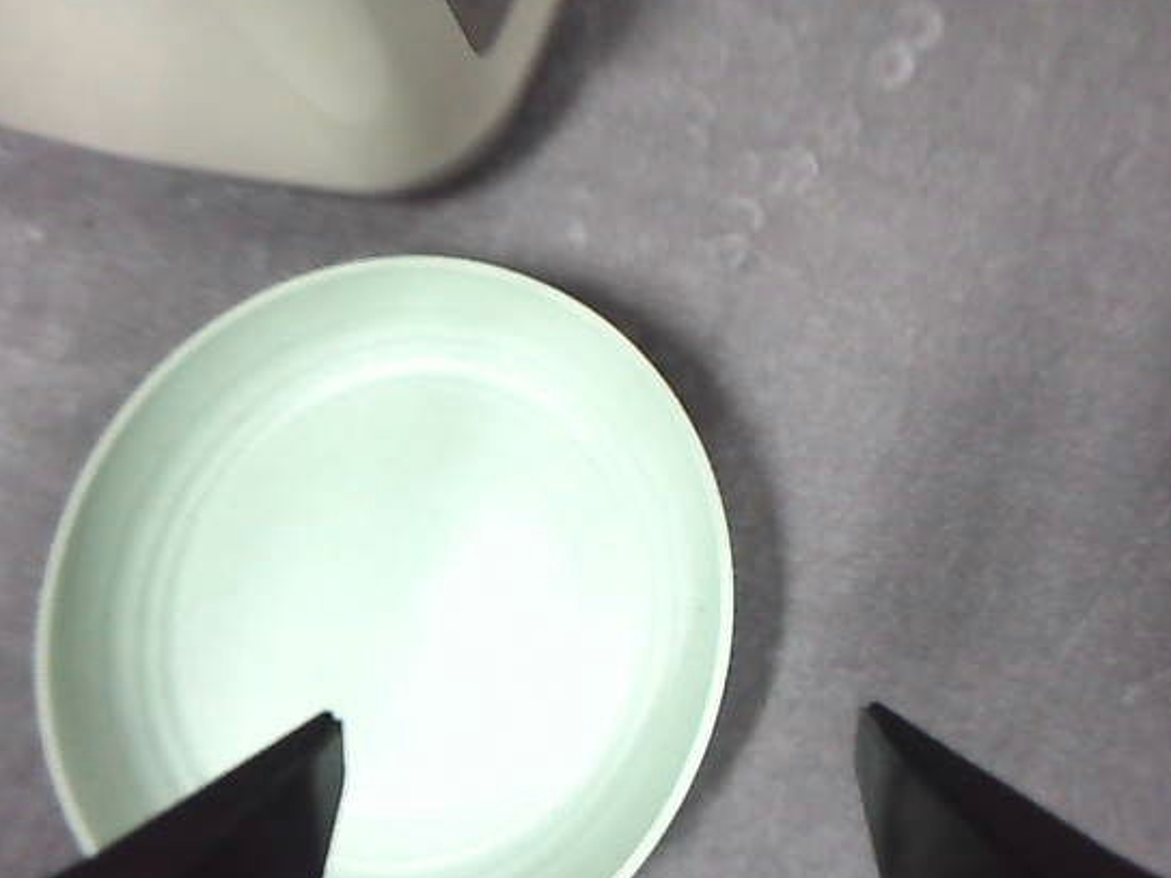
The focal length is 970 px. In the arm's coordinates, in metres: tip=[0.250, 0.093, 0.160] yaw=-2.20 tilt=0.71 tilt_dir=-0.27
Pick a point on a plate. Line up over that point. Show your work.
Plate: pixel (175, 488)
Going straight down, the gripper lands at: (753, 768)
Error right in the image ~ -0.168 m
Error up in the image ~ 0.082 m
Image right, in the arm's axes = (cos(yaw), sin(yaw)) = (cos(-2.20), sin(-2.20)) = (-0.589, -0.808)
Image up, in the arm's axes = (-sin(yaw), cos(yaw)) = (0.808, -0.589)
Move = error right * image right + error up * image up = -0.168 * (-0.589, -0.808) + 0.082 * (0.808, -0.589) = (0.165, 0.087) m
Goal = tip + move = (0.250, 0.093) + (0.165, 0.087) = (0.415, 0.180) m
Distance to move = sqrt(0.165**2 + 0.087**2) = 0.187 m
Lined up before moving (within 0.02 m)? 0.187 >= 0.02, so no
